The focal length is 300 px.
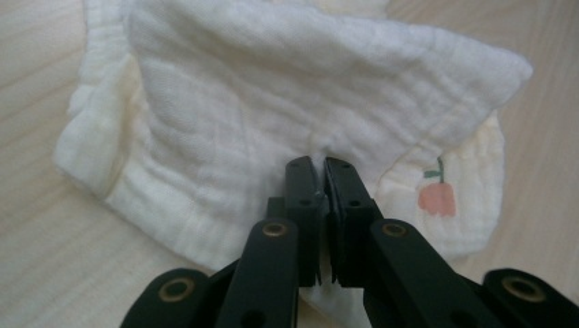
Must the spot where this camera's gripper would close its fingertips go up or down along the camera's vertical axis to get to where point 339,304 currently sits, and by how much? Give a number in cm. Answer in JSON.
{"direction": "down", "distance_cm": 3.2}

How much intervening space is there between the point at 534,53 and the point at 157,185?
0.246 m

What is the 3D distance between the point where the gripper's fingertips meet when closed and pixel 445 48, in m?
0.076

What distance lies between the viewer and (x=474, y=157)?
4.84 inches

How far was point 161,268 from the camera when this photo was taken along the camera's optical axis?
0.282ft

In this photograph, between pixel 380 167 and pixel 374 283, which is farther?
pixel 380 167

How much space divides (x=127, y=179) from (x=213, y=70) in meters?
0.045

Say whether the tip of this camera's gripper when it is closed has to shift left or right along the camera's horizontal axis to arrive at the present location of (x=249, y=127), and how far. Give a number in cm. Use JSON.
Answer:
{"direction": "left", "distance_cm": 2.3}

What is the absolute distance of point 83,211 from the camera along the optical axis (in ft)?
0.313

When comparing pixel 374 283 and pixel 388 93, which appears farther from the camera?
pixel 388 93

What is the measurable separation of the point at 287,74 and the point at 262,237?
0.209ft

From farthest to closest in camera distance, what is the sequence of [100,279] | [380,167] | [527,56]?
[527,56] > [380,167] > [100,279]

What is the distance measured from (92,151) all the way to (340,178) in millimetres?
72

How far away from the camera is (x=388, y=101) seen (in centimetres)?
11.7

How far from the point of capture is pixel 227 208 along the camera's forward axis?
0.286ft

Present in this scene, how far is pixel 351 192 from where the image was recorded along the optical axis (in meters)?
0.081

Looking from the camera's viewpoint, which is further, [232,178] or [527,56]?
[527,56]

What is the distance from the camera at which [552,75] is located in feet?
0.630

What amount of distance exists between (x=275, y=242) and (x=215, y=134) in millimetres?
45

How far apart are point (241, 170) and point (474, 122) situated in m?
0.105

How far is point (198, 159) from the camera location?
0.091 metres

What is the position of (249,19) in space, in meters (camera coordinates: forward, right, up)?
(0.098, -0.013, 0.048)

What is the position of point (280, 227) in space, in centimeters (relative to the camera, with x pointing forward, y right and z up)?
(7.1, -0.2, -1.5)

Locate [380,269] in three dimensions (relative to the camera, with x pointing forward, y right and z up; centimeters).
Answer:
(6.3, 1.9, -2.2)

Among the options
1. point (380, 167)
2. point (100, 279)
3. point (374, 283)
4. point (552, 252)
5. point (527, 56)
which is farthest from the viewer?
point (527, 56)

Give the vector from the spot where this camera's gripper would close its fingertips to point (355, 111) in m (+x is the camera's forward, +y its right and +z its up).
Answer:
(0.001, 0.016, 0.028)

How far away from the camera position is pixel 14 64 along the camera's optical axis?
0.361 ft
